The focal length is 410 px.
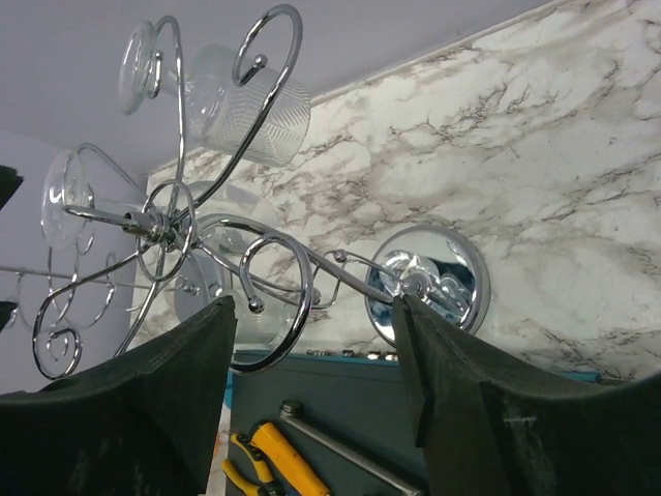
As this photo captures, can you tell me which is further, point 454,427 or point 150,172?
point 150,172

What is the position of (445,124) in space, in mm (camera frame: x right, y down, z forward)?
(139, -149, 489)

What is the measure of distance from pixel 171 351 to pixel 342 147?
52.2cm

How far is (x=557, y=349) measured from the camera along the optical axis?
374 mm

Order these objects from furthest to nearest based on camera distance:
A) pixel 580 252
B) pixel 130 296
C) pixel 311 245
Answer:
pixel 130 296 → pixel 311 245 → pixel 580 252

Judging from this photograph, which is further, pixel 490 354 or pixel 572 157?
pixel 572 157

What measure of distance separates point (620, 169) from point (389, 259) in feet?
0.798

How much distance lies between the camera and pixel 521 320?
39.7cm

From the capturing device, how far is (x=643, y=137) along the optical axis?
36.2 centimetres

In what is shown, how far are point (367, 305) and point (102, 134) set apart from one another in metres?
0.647

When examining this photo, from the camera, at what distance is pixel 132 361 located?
0.087 meters

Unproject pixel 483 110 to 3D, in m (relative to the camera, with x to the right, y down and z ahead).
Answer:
(0.176, -0.158, 0.462)

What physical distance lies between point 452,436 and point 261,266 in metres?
0.579

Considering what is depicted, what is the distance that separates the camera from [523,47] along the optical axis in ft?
1.465

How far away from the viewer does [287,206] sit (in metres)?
0.636

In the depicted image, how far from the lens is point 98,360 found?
864 millimetres

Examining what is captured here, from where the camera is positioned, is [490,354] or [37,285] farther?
[37,285]

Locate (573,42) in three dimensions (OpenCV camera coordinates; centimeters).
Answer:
(25.2, -21.2, 41.5)

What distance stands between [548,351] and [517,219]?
0.134m

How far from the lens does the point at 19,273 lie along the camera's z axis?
0.772m

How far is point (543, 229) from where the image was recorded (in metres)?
0.400

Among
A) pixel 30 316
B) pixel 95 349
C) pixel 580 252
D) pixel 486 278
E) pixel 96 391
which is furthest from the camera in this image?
pixel 95 349
